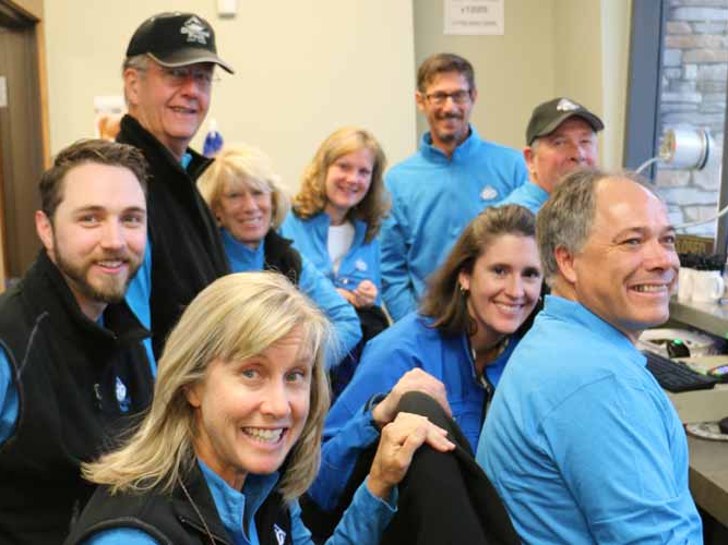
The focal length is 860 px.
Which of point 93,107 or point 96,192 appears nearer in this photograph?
point 96,192

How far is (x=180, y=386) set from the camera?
3.92ft

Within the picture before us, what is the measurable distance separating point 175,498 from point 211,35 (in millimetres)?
1384

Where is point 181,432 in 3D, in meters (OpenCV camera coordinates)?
(-0.25, 0.22, 1.18)

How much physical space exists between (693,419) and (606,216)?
1.01m

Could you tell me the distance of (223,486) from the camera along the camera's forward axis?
45.9 inches

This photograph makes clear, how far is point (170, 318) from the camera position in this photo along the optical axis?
1.98m

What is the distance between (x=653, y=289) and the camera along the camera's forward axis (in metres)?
1.54

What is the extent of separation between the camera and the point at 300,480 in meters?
1.35

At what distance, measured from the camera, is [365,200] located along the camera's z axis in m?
3.19

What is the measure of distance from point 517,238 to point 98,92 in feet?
8.94

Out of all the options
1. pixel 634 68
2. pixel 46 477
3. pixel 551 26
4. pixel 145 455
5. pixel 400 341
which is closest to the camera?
pixel 145 455

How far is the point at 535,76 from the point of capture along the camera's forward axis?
4.67m

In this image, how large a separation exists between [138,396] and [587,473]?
34.0 inches

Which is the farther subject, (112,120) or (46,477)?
(112,120)

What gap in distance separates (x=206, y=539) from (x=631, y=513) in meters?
0.63

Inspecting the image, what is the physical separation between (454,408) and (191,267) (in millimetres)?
691

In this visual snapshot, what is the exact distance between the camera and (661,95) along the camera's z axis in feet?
12.6

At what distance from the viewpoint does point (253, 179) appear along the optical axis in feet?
8.65

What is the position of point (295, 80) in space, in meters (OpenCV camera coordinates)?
(-0.34, -0.94, 4.20)

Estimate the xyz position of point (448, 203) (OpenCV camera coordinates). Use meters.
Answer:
(0.32, -0.26, 3.27)

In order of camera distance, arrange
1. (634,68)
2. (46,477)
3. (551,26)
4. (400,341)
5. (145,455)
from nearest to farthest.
1. (145,455)
2. (46,477)
3. (400,341)
4. (634,68)
5. (551,26)

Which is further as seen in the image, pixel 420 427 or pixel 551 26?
pixel 551 26
